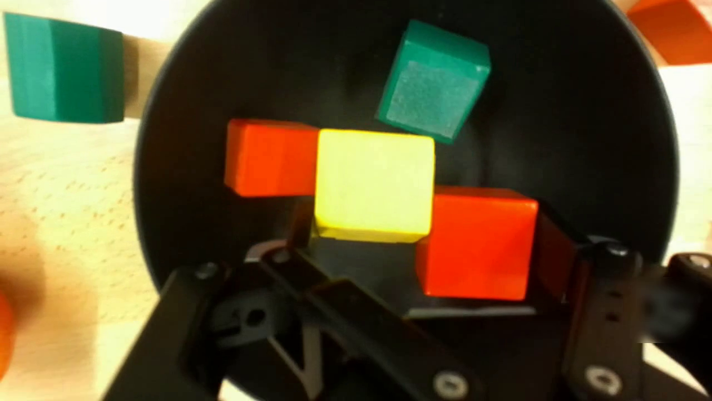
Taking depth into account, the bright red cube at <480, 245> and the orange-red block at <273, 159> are 8.2 cm apart.
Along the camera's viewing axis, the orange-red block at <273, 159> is 15.2 cm out.
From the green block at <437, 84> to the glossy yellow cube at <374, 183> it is 4.4 cm.
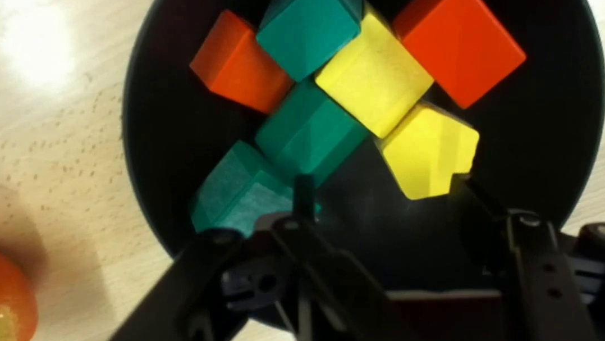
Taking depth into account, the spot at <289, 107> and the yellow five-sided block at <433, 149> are 6.6 cm apart.
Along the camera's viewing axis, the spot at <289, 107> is 18.5 cm out.
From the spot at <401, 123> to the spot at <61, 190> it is 18.4 cm.
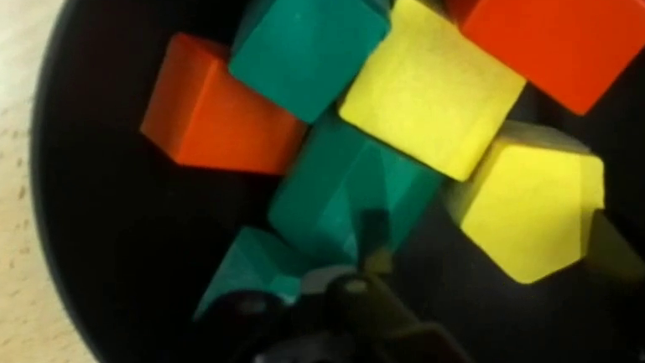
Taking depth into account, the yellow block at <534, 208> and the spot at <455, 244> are 4.6 cm apart.
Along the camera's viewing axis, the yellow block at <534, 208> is 16.1 cm out.
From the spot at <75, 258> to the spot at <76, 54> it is 4.7 cm.
